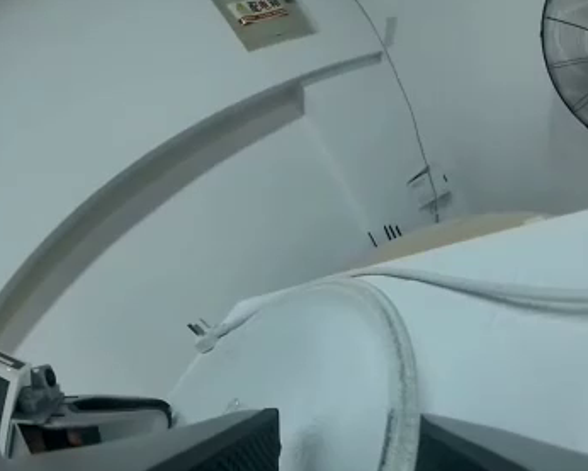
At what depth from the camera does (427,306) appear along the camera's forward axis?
14.0cm

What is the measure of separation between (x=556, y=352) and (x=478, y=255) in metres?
0.090

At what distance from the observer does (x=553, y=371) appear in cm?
6.0

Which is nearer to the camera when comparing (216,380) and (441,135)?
(216,380)

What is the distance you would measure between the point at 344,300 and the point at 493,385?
92 millimetres

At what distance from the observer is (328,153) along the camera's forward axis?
1383 mm

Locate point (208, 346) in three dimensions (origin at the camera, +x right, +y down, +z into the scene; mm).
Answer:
(-109, 130, 294)

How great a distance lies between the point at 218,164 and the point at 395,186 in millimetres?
972

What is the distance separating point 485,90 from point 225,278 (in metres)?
1.617

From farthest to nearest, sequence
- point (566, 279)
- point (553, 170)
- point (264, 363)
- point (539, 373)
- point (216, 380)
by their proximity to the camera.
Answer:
point (553, 170) > point (216, 380) > point (264, 363) > point (566, 279) > point (539, 373)

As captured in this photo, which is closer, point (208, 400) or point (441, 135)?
point (208, 400)

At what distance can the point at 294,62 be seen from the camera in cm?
117.1

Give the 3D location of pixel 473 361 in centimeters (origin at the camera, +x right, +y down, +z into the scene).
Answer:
(8.2, 5.6, 9.0)

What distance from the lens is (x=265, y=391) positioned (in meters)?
0.135

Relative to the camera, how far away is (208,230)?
114.0 centimetres

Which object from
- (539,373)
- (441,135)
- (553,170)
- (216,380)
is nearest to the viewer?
(539,373)

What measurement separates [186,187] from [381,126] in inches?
42.87

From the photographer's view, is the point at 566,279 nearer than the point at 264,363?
Yes

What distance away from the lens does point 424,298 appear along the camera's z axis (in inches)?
5.84

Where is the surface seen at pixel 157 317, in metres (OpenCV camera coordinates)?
(-0.595, 0.323, 1.028)

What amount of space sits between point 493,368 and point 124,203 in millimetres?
1224

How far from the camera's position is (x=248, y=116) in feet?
4.032

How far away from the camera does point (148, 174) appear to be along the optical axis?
1.049 metres
